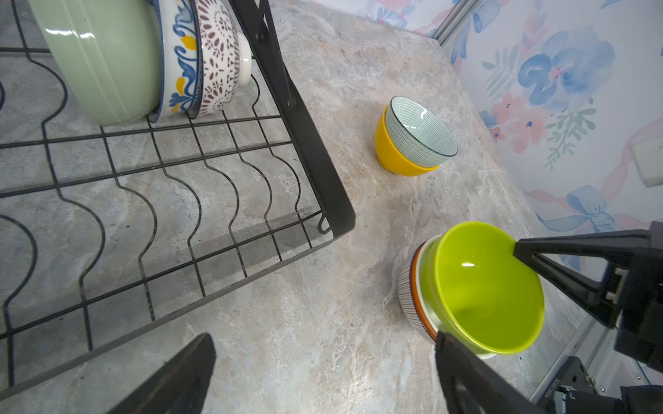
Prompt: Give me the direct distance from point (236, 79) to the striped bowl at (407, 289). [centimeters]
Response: About 25.2 centimeters.

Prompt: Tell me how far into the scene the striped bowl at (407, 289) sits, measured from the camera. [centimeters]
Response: Approximately 23.5 centimeters.

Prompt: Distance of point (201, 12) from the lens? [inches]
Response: About 6.8 inches from the camera.

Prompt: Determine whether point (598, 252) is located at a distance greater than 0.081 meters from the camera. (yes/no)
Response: Yes.

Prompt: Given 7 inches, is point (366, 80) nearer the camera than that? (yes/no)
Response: No.

